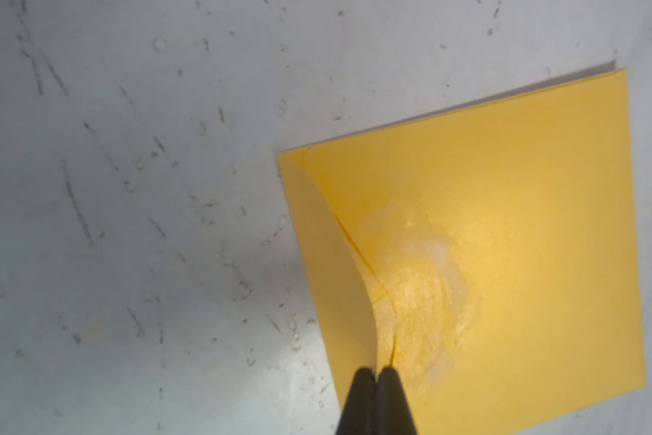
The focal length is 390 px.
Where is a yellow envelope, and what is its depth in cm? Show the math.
Position in the image: (463, 217)
Endpoints: (318, 316), (635, 239)
Size in the image = sqrt((635 - 318)**2 + (316 - 239)**2) = 326 px
Real size ~ 11.1 cm
Distance from the camera = focal length * real size / size in the image = 390 * 11.1 / 326 = 13.3 cm
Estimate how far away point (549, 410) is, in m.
0.141
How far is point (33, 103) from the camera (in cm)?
9.6
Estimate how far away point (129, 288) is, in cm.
10.7
